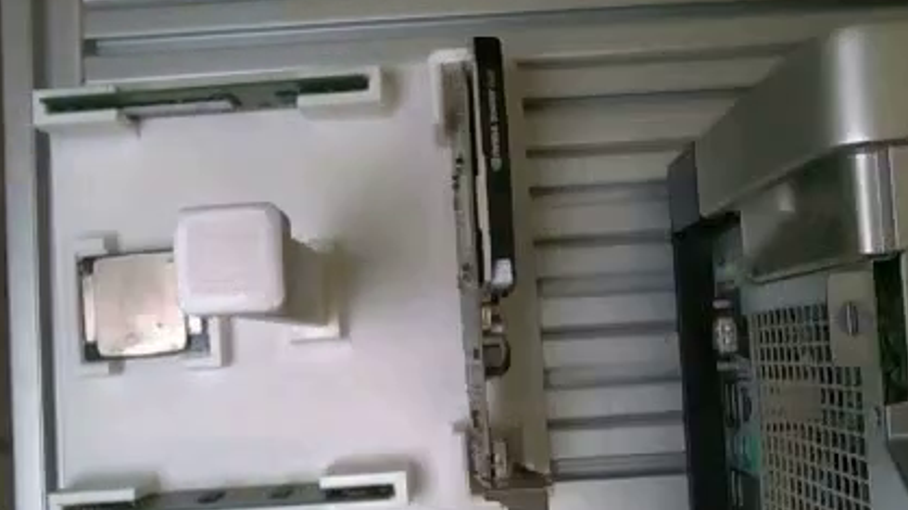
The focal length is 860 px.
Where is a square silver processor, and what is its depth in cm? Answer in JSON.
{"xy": [131, 307], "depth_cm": 35.2}
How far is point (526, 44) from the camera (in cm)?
37.9
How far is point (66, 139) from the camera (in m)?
0.370
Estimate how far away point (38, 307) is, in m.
0.373
